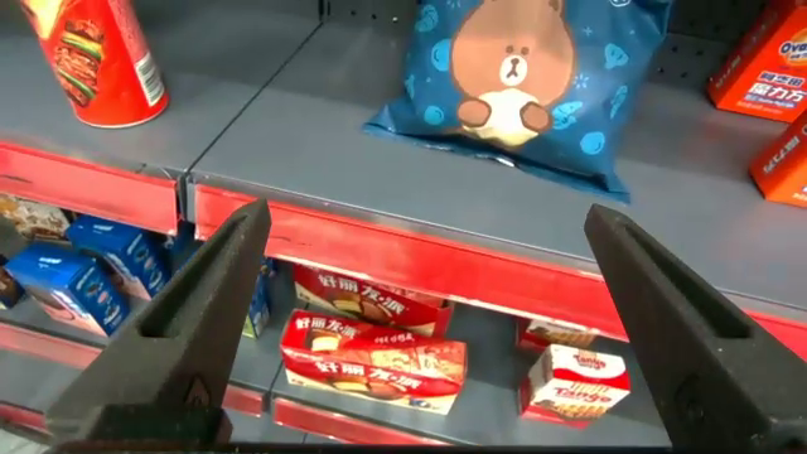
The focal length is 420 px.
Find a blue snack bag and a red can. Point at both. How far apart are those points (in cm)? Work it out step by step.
Blue snack bag: pixel (525, 73), depth ~ 24.1 cm
Red can: pixel (88, 29), depth ~ 24.4 cm
Offset across the image ~ 25.9 cm
Depth offset = 24.4 - 24.1 = 0.3 cm
Distance = sqrt(offset across the image**2 + depth offset**2) = sqrt(25.9**2 + 0.3**2) = 25.9 cm
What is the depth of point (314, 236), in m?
0.266
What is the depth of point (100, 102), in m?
0.271
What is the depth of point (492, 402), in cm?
54.7
